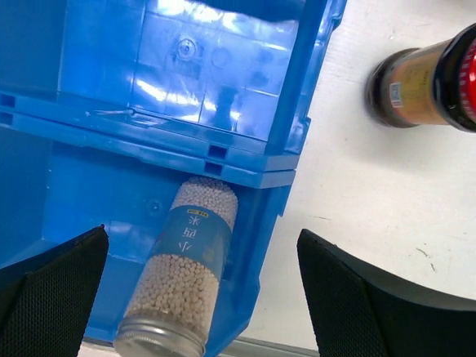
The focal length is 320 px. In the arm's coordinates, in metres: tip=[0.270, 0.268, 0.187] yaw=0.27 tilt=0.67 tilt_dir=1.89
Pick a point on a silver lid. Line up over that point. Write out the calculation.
Silver lid: pixel (161, 346)
Where the gripper would land: (213, 187)
Offset right in the picture ≈ -0.026 m
Offset up in the picture ≈ -0.074 m
Picture right, in the arm's axes = (cos(yaw), sin(yaw)) = (cos(0.27), sin(0.27)) = (0.964, 0.267)
Picture up, in the arm's axes = (-sin(yaw), cos(yaw)) = (-0.267, 0.964)
Move = offset right · picture right + offset up · picture up = -0.026 · (0.964, 0.267) + (-0.074) · (-0.267, 0.964) = (-0.005, -0.078) m
Target = tip + move = (0.270, 0.268) + (-0.005, -0.078) = (0.265, 0.190) m
Length of the move = √((-0.005)² + (-0.078)²) = 0.078 m
Lined up before the move (within 0.02 m)? 0.078 ≥ 0.02, so no
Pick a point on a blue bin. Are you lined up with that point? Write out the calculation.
Blue bin: pixel (193, 79)
Where the gripper would land: (213, 187)
Offset right in the picture ≈ -0.021 m
Offset up in the picture ≈ 0.093 m
Picture right, in the arm's axes = (cos(yaw), sin(yaw)) = (cos(0.27), sin(0.27)) = (0.964, 0.267)
Picture up, in the arm's axes = (-sin(yaw), cos(yaw)) = (-0.267, 0.964)
Move = offset right · picture right + offset up · picture up = -0.021 · (0.964, 0.267) + 0.093 · (-0.267, 0.964) = (-0.045, 0.084) m
Target = tip + move = (0.270, 0.268) + (-0.045, 0.084) = (0.225, 0.352) m
Length of the move = √((-0.045)² + 0.084²) = 0.095 m
Lined up (within 0.02 m)? 0.095 ≥ 0.02, so no
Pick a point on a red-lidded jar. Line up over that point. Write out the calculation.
Red-lidded jar: pixel (419, 86)
Where the gripper would land: (213, 187)
Offset right in the picture ≈ 0.141 m
Offset up in the picture ≈ 0.079 m
Picture right, in the arm's axes = (cos(yaw), sin(yaw)) = (cos(0.27), sin(0.27)) = (0.964, 0.267)
Picture up, in the arm's axes = (-sin(yaw), cos(yaw)) = (-0.267, 0.964)
Move = offset right · picture right + offset up · picture up = 0.141 · (0.964, 0.267) + 0.079 · (-0.267, 0.964) = (0.115, 0.114) m
Target = tip + move = (0.270, 0.268) + (0.115, 0.114) = (0.385, 0.382) m
Length of the move = √(0.115² + 0.114²) = 0.162 m
Lined up before the move (within 0.02 m)? 0.162 ≥ 0.02, so no
